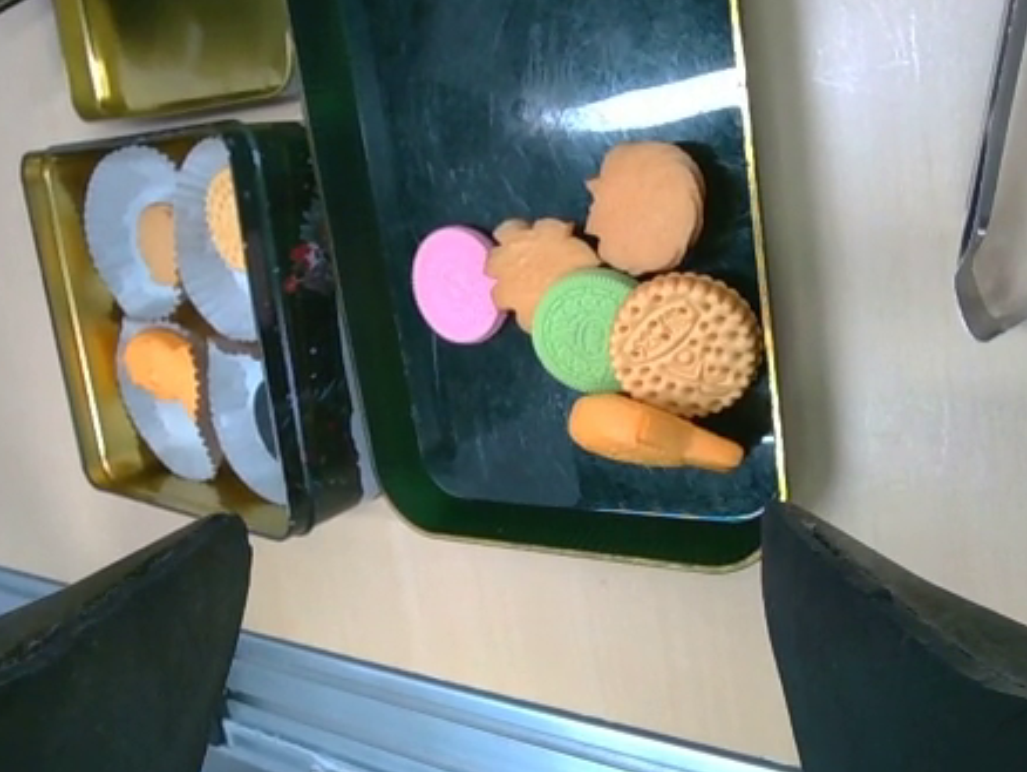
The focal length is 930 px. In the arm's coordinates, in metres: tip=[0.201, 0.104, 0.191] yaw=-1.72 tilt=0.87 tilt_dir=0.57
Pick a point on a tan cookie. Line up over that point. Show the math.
Tan cookie: pixel (683, 346)
Where the gripper would land: (867, 351)
Offset right in the picture ≈ -0.049 m
Offset up in the picture ≈ 0.000 m
Picture right, in the arm's axes = (cos(yaw), sin(yaw)) = (cos(-1.72), sin(-1.72)) = (-0.149, -0.989)
Picture up, in the arm's axes = (-sin(yaw), cos(yaw)) = (0.989, -0.149)
Move = offset right * picture right + offset up * picture up = -0.049 * (-0.149, -0.989) + 0.000 * (0.989, -0.149) = (0.007, 0.048) m
Target = tip + move = (0.201, 0.104) + (0.007, 0.048) = (0.208, 0.152) m
Length of the move = sqrt(0.007^2 + 0.048^2) = 0.049 m
Lined up already (within 0.02 m)? 0.049 >= 0.02, so no
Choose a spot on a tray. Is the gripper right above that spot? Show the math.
Tray: pixel (517, 34)
Where the gripper would land: (867, 351)
Offset right in the picture ≈ -0.123 m
Offset up in the picture ≈ 0.098 m
Picture right, in the arm's axes = (cos(yaw), sin(yaw)) = (cos(-1.72), sin(-1.72)) = (-0.149, -0.989)
Picture up, in the arm's axes = (-sin(yaw), cos(yaw)) = (0.989, -0.149)
Move = offset right * picture right + offset up * picture up = -0.123 * (-0.149, -0.989) + 0.098 * (0.989, -0.149) = (0.115, 0.107) m
Target = tip + move = (0.201, 0.104) + (0.115, 0.107) = (0.316, 0.211) m
Length of the move = sqrt(0.115^2 + 0.107^2) = 0.157 m
Lined up (within 0.02 m)? 0.157 >= 0.02, so no
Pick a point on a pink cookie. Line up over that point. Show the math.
Pink cookie: pixel (453, 292)
Where the gripper would land: (867, 351)
Offset right in the picture ≈ -0.151 m
Offset up in the picture ≈ 0.008 m
Picture right, in the arm's axes = (cos(yaw), sin(yaw)) = (cos(-1.72), sin(-1.72)) = (-0.149, -0.989)
Picture up, in the arm's axes = (-sin(yaw), cos(yaw)) = (0.989, -0.149)
Move = offset right * picture right + offset up * picture up = -0.151 * (-0.149, -0.989) + 0.008 * (0.989, -0.149) = (0.030, 0.148) m
Target = tip + move = (0.201, 0.104) + (0.030, 0.148) = (0.231, 0.252) m
Length of the move = sqrt(0.030^2 + 0.148^2) = 0.151 m
Lined up already (within 0.02 m)? 0.151 >= 0.02, so no
